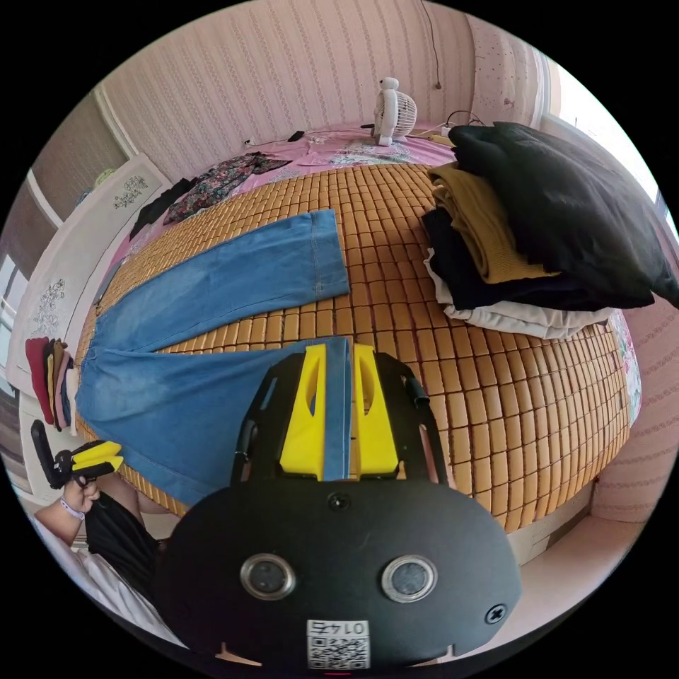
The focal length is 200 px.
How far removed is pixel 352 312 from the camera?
256 millimetres

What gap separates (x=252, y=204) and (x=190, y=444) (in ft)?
1.930

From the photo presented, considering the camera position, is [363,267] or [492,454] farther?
[363,267]

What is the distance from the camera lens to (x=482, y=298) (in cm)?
16.7

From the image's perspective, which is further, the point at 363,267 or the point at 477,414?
the point at 363,267

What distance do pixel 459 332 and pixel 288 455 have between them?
0.786 ft

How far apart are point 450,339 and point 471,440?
0.397 ft

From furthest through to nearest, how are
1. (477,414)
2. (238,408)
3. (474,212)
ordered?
(238,408) > (477,414) > (474,212)

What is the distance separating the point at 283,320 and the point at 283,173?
61.9cm

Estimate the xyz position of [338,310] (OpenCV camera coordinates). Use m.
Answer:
(-0.001, -0.047, 0.259)

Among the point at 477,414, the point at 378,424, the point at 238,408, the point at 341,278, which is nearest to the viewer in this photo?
the point at 378,424

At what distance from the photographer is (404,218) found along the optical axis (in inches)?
12.68

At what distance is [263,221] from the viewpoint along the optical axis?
15.27 inches

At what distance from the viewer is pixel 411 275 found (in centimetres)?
26.4

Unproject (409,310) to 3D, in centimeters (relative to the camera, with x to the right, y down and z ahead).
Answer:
(9.1, -4.5, 24.5)

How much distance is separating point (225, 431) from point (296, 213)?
1.432 feet

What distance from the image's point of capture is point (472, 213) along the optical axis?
5.61 inches

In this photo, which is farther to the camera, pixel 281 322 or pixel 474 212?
pixel 281 322

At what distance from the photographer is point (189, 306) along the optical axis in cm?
32.1

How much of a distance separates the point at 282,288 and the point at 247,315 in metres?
0.066

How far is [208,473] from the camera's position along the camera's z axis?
0.198 meters

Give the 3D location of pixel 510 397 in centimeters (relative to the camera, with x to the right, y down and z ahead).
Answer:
(20.7, 6.3, 18.1)

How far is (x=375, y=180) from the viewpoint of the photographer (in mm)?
398
